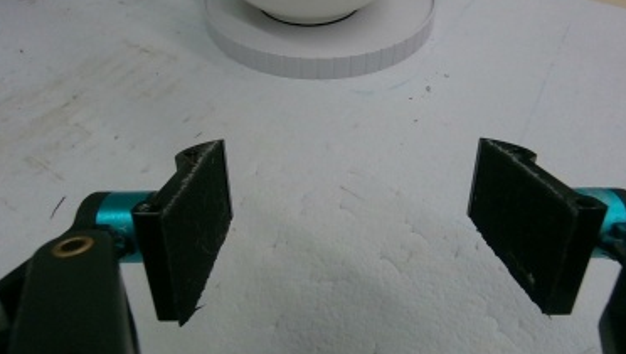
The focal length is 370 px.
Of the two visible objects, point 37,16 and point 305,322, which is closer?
point 305,322

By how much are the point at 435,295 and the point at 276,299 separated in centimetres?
6.2

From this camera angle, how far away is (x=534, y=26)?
26.3 cm

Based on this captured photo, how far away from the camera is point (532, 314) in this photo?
13.6 cm

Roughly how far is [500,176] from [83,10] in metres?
0.32

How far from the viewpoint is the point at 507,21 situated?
268mm

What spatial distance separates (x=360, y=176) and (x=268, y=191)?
0.04 metres

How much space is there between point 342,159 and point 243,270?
74mm

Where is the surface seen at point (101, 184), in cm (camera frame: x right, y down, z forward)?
(-10.1, 0.4, 17.7)

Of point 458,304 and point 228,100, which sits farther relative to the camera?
point 228,100

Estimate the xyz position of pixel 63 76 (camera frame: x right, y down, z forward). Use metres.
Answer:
(-0.156, -0.062, 0.231)

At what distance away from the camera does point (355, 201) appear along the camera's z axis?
0.17m

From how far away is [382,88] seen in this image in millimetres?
221

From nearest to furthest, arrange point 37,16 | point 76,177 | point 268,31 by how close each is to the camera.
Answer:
1. point 76,177
2. point 268,31
3. point 37,16

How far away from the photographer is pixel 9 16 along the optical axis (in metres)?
0.28

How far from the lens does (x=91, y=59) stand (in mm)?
242

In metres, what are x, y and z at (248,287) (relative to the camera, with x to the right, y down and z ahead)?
(-0.026, 0.044, 0.145)

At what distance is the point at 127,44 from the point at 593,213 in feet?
0.90

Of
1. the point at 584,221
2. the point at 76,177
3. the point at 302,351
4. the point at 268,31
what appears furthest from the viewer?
the point at 268,31

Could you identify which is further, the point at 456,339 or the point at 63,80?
the point at 63,80

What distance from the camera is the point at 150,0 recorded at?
0.29 metres

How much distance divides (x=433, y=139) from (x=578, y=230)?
127 millimetres

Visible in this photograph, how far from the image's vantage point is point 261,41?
23.0 cm
